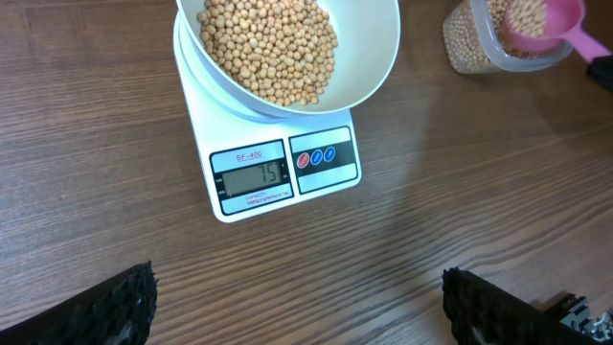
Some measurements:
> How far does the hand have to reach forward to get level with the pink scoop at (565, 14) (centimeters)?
30.6cm
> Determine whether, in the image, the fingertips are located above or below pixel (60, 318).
above
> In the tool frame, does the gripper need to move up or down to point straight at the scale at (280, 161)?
down
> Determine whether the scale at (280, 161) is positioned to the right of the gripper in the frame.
no
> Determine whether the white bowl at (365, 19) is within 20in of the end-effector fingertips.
yes
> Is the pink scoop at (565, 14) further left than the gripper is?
no
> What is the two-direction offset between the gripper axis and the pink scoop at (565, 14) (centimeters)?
right 28.0cm and up 7.9cm
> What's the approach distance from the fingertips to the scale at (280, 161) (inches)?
7.5in
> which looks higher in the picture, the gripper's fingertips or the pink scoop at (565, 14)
the pink scoop at (565, 14)
